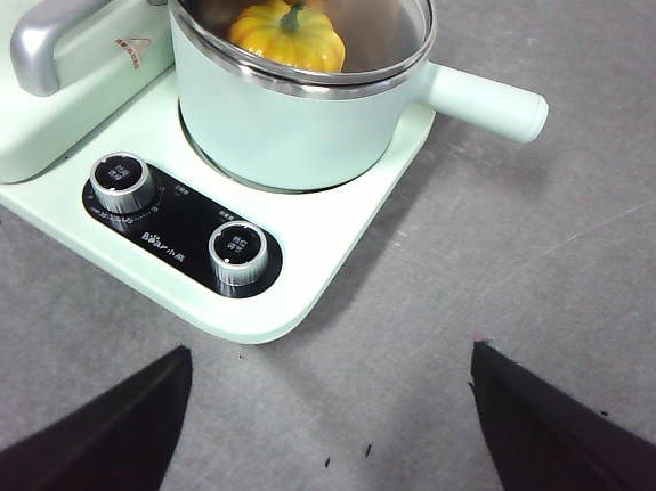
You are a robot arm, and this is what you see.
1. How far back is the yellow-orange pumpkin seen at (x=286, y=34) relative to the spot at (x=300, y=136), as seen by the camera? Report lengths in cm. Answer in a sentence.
The camera's distance to the yellow-orange pumpkin seen at (x=286, y=34) is greater than its distance to the spot at (x=300, y=136) by 4.9 cm.
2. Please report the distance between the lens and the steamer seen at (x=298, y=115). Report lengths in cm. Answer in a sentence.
Judging by eye, the steamer seen at (x=298, y=115) is 27.4 cm from the camera.
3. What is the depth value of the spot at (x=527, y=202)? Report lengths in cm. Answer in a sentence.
In this image, the depth of the spot at (x=527, y=202) is roughly 42.9 cm.
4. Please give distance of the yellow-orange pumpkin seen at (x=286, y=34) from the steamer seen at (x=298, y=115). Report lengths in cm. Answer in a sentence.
The straight-line distance between the yellow-orange pumpkin seen at (x=286, y=34) and the steamer seen at (x=298, y=115) is 9.4 cm.
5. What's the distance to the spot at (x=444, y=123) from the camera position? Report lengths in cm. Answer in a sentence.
The depth of the spot at (x=444, y=123) is 46.4 cm.
